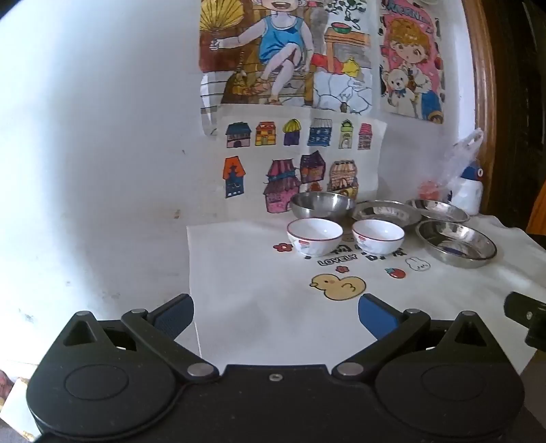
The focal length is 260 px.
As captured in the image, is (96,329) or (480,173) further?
(480,173)

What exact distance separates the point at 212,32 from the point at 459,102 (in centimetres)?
74.2

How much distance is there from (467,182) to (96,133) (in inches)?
34.40

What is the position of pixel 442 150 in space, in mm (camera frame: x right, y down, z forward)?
(504, -257, 622)

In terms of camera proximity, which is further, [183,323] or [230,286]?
[230,286]

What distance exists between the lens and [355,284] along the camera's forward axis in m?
0.32

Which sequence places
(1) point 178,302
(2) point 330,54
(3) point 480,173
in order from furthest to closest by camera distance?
(3) point 480,173 → (2) point 330,54 → (1) point 178,302

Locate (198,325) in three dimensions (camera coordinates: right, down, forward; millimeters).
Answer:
(-82, 95, 252)

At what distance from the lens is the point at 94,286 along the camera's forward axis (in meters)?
0.49

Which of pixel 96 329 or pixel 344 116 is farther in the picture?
pixel 344 116

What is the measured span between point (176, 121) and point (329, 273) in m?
0.38

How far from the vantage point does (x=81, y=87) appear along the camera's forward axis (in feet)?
1.06

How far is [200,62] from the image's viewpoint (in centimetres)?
38.1

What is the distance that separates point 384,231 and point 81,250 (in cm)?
63.0

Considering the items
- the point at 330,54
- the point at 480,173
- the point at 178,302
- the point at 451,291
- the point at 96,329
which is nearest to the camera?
the point at 96,329

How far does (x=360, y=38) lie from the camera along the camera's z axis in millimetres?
435

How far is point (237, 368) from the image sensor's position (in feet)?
0.20

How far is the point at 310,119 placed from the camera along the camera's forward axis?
0.49 m

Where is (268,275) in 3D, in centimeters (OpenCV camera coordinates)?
(-0.9, 5.5, 35.0)

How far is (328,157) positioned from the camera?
0.54 meters

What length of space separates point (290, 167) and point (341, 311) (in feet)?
1.10

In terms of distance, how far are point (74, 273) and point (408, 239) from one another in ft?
2.43

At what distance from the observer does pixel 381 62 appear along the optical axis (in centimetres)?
47.2
